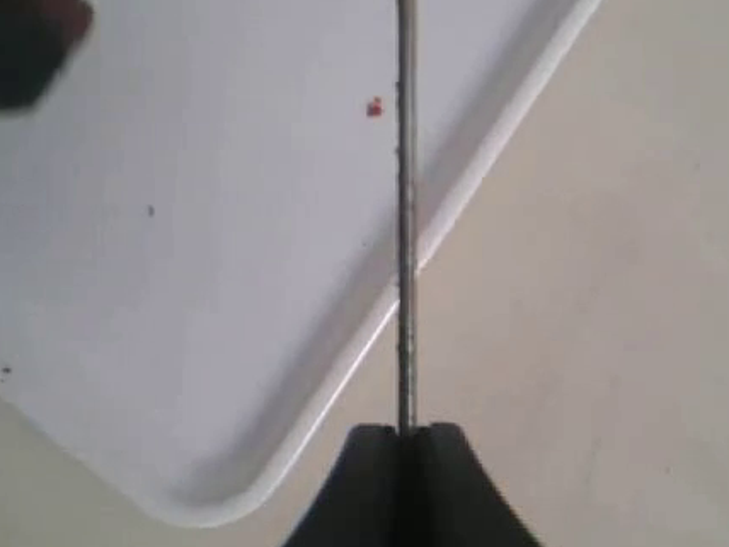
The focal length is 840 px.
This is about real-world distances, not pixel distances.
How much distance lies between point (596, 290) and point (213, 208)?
0.415 feet

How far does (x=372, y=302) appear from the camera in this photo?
0.259m

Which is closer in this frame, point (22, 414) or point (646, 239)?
point (646, 239)

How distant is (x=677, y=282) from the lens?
242 millimetres

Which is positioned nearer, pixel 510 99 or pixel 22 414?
pixel 510 99

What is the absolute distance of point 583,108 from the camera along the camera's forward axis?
255 millimetres

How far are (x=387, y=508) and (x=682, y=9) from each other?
213 millimetres

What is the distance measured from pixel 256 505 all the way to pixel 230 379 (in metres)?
0.040

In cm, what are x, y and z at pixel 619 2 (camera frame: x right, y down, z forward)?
(7.9, -8.4, 25.7)

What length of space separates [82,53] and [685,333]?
8.74 inches

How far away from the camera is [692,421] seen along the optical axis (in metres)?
0.236

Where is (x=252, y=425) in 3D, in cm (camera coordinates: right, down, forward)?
(-3.5, 4.7, 26.5)

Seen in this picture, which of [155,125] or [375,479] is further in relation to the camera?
[155,125]

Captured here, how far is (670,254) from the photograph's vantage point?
0.798ft

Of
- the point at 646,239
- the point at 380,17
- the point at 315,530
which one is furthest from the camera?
the point at 380,17

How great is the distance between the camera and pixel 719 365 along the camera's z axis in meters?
0.236

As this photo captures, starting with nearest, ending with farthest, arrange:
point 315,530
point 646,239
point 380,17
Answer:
point 315,530 → point 646,239 → point 380,17

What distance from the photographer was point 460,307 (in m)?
0.257

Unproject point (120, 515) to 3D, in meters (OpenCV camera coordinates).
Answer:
(-0.078, 0.077, 0.274)

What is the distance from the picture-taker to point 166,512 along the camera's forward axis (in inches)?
10.52

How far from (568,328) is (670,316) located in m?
0.029

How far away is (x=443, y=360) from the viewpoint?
0.256m

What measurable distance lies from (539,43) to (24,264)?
0.187m
